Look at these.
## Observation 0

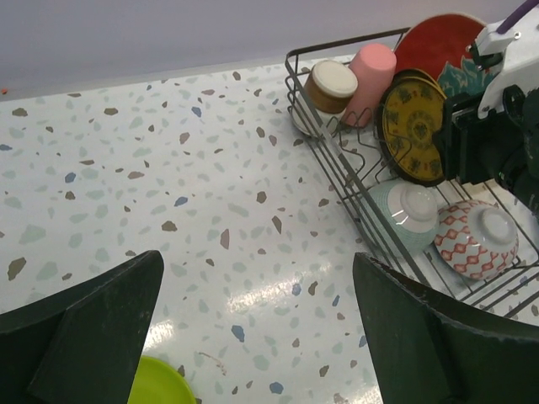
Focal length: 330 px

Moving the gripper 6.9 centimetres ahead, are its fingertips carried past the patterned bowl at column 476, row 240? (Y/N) N
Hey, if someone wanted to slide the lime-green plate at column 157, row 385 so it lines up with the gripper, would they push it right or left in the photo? right
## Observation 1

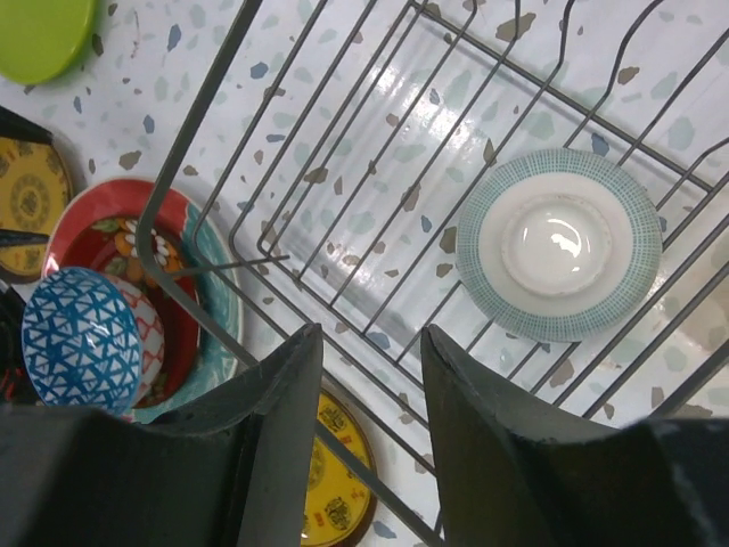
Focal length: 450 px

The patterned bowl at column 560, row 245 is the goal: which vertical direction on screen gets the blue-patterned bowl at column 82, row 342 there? up
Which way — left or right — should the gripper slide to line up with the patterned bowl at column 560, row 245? right
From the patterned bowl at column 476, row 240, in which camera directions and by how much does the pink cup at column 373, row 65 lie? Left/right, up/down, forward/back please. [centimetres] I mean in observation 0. 12.8 centimetres to the left; 23.4 centimetres up; 1.8 centimetres forward
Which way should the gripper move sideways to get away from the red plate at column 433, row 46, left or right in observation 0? left
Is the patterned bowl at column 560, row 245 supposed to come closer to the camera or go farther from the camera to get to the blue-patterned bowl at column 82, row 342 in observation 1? farther
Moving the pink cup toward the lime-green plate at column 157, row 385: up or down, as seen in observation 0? down
